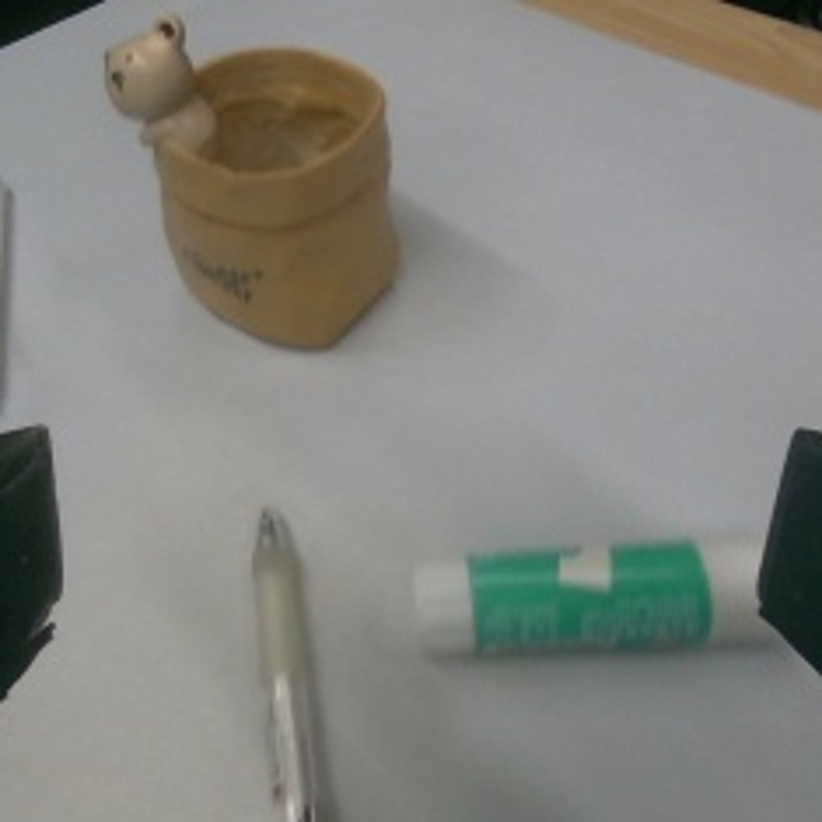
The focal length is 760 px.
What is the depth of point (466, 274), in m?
0.291
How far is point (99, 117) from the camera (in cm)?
39.7
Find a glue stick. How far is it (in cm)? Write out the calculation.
Location: (585, 596)
Edges: (588, 549), (594, 653)
Span in the image = sqrt((594 - 588)^2 + (653 - 549)^2) = 104 px
Physical span: about 2.6 cm
Distance from the camera = focal length * physical span / span in the image = 760 * 2.6 / 104 = 19.0 cm
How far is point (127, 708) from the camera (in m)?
0.206
